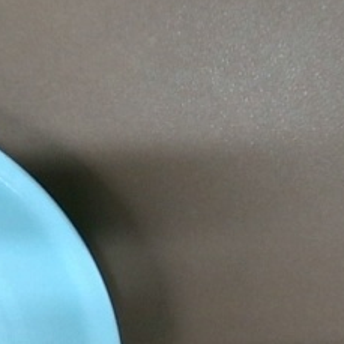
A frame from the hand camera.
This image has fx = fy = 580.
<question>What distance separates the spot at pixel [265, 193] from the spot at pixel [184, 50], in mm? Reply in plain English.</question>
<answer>About 53 millimetres apart.</answer>
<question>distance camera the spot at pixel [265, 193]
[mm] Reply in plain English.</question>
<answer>194 millimetres.</answer>
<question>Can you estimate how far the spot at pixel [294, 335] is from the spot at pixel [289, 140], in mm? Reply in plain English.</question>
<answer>I'd say 67 millimetres.</answer>
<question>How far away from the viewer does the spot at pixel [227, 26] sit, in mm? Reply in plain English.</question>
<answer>I'd estimate 191 millimetres.</answer>
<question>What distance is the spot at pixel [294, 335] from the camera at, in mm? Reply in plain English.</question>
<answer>Approximately 197 millimetres.</answer>
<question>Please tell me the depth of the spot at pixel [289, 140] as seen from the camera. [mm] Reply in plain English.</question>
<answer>Roughly 193 millimetres.</answer>
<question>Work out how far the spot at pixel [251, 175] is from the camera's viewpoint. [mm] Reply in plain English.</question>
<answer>It's about 194 millimetres away.</answer>
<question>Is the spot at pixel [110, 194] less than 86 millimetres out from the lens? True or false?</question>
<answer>False.</answer>
